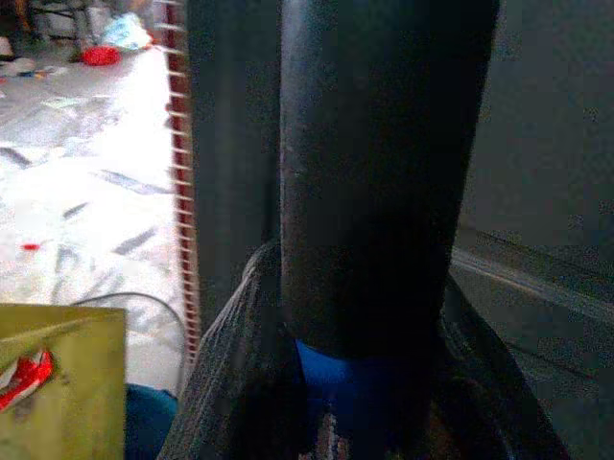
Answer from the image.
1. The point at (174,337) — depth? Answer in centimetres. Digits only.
99.4
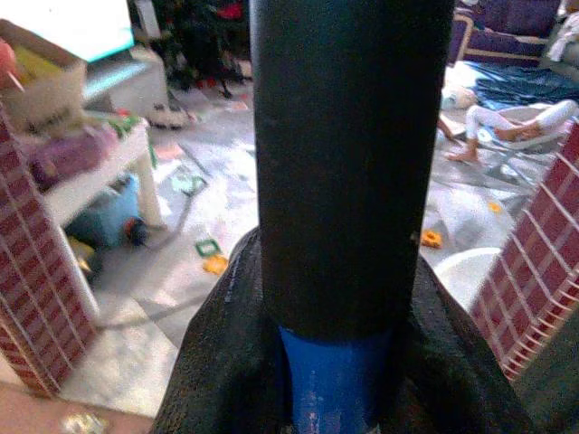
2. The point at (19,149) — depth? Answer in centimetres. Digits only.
66.9
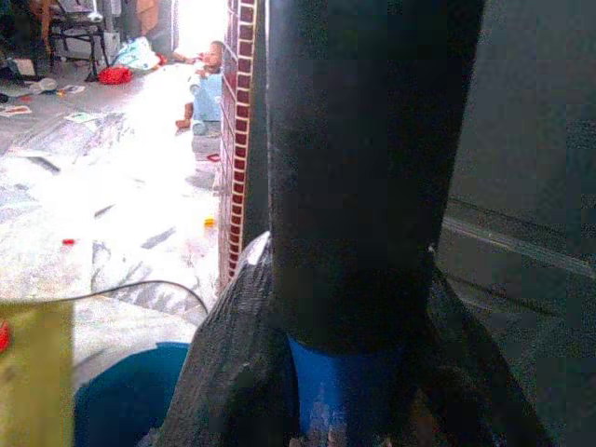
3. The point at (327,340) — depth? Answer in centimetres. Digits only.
6.0
